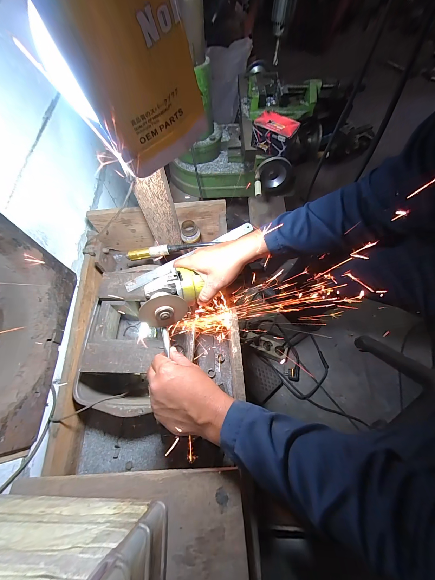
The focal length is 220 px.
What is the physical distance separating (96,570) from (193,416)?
144 mm

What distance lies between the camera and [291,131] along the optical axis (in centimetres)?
56.5

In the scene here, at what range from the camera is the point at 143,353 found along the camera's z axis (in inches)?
17.07

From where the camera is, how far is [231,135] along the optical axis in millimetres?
769

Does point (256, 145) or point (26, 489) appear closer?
point (26, 489)

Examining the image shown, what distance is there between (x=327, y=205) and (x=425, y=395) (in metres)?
0.764

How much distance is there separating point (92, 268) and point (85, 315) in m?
0.130

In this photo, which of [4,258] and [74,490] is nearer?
[74,490]

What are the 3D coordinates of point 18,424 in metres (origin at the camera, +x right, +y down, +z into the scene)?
(-0.339, 0.230, 0.370)

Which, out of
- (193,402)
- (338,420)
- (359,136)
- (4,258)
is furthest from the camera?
(359,136)

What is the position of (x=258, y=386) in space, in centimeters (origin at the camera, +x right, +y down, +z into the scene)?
(14.2, 33.9, 77.9)

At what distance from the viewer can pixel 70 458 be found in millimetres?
432

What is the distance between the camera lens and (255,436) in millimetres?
257

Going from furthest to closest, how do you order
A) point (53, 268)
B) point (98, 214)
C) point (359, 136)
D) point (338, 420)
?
point (359, 136) > point (338, 420) > point (98, 214) > point (53, 268)

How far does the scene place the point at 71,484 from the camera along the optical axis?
1.014ft

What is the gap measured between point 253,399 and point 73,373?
0.552 metres

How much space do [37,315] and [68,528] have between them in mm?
374

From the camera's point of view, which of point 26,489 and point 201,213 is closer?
point 26,489

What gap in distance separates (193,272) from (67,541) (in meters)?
0.349

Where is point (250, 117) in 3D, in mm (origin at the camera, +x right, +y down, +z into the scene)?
(99, -516, 679)

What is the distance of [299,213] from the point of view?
0.369 m

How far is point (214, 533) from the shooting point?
0.285m

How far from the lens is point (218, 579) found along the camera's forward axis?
0.873ft
